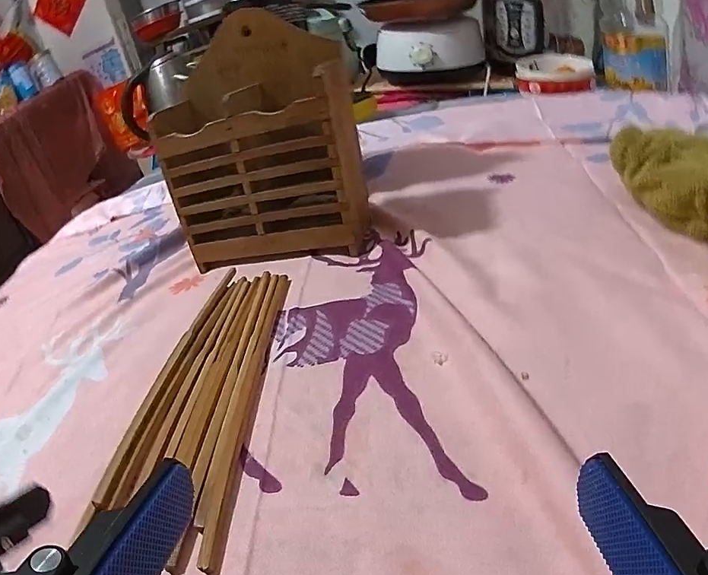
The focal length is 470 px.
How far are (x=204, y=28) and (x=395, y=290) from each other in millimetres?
2201

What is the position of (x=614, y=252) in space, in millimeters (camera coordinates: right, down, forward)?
(165, -25, 266)

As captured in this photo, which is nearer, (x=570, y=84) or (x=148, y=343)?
(x=148, y=343)

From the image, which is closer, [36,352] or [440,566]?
[440,566]

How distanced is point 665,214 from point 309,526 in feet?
0.970

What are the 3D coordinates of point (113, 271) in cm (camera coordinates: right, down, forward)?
(-23.3, -1.9, 41.3)

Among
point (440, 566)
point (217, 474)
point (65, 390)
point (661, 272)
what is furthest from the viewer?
point (65, 390)

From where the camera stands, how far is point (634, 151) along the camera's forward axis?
0.277 meters

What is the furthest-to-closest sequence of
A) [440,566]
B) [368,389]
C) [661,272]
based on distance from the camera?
[661,272]
[368,389]
[440,566]

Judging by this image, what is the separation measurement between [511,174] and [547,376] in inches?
9.91

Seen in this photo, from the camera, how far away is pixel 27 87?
4.908 feet

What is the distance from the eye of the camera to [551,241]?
291 mm

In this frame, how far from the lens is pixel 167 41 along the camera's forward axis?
1.933 meters

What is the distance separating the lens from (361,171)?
36.5cm

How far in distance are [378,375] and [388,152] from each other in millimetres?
341

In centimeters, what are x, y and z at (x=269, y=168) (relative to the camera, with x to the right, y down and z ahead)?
(-6.0, -8.5, 32.3)

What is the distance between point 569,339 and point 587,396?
1.52 inches

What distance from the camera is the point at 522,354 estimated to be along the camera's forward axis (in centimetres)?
21.3

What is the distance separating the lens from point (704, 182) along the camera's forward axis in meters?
0.235

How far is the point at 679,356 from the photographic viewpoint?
0.599ft

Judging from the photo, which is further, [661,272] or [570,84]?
[570,84]

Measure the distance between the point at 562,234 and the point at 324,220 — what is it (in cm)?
16.9

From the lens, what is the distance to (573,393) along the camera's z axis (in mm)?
184
